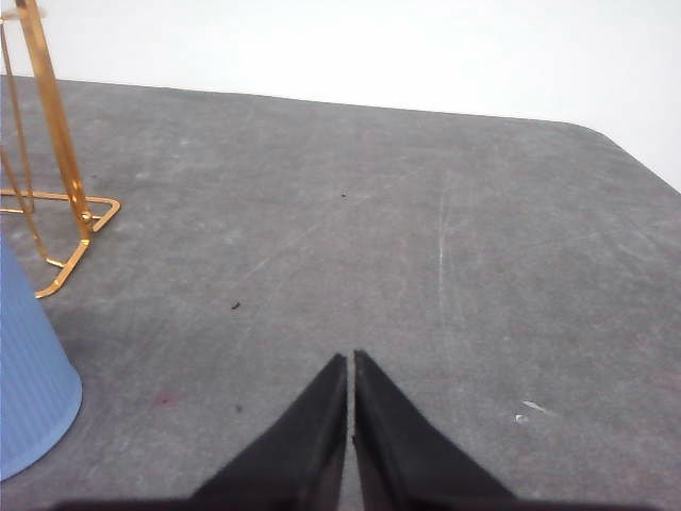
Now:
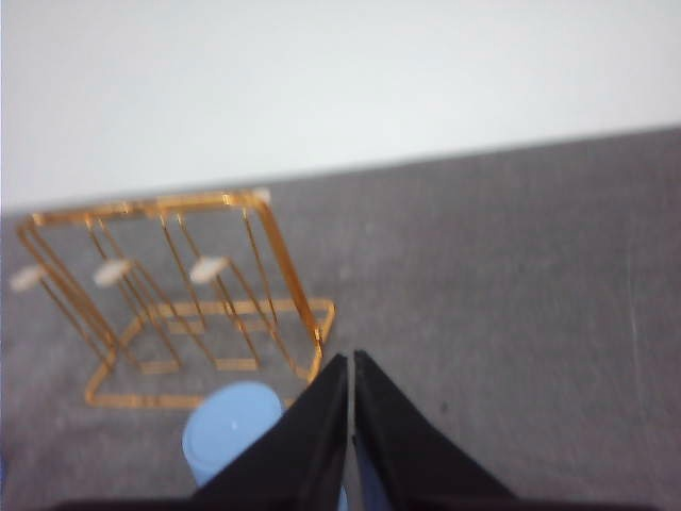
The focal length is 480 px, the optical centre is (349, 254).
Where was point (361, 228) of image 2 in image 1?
[174, 139]
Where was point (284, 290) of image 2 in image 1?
[57, 180]
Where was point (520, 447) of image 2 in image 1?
[316, 344]
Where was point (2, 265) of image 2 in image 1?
out of view
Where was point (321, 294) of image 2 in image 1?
[106, 191]
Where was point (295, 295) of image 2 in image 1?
[58, 148]
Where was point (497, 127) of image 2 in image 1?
[338, 80]
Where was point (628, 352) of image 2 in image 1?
[434, 270]
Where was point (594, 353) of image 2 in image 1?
[402, 269]
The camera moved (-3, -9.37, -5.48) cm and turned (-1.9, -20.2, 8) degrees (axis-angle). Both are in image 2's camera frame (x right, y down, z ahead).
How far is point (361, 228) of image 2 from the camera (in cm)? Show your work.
Match in image 1: (174, 139)
Lens distortion: small
Without the rotation = (174, 139) rotated by (1.9, 20.2, -8) degrees = (335, 143)
Disparity in y = 143 - 228 = -85 px
Pixels from centre = 143 - 254 = -111 px
Depth = (focal length * move down - pixels from centre * move ahead) / disparity = (480 * (-9.37) - (-111) * (-5.48)) / (-85) = (-4497.6 - 608.28) / (-85) = -5105.88 / (-85) = 60.1 cm
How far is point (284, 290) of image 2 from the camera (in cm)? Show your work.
Match in image 1: (57, 180)
Lens distortion: small
Without the rotation = (57, 180) rotated by (1.9, 20.2, -8) degrees = (246, 200)
Disparity in y = 200 - 290 = -90 px
Pixels from centre = 200 - 254 = -54 px
Depth = (focal length * move down - pixels from centre * move ahead) / disparity = (480 * (-9.37) - (-54) * (-5.48)) / (-90) = (-4497.6 - 295.92) / (-90) = -4793.52 / (-90) = 53.3 cm
